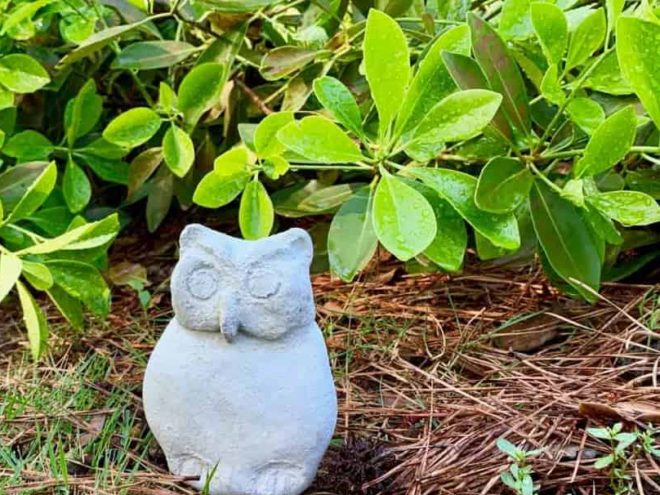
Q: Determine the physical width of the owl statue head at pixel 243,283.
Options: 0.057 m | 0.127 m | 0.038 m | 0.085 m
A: 0.085 m
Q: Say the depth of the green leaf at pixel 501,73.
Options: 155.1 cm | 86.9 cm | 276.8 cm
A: 86.9 cm
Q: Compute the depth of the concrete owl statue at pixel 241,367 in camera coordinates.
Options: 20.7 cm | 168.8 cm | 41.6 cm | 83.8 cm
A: 83.8 cm
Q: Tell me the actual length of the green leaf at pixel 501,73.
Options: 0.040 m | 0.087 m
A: 0.087 m
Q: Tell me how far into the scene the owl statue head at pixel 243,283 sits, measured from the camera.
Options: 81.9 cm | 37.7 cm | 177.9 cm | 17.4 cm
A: 81.9 cm
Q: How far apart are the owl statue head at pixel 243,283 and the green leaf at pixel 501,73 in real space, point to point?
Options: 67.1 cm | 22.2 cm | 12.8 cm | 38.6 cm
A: 22.2 cm
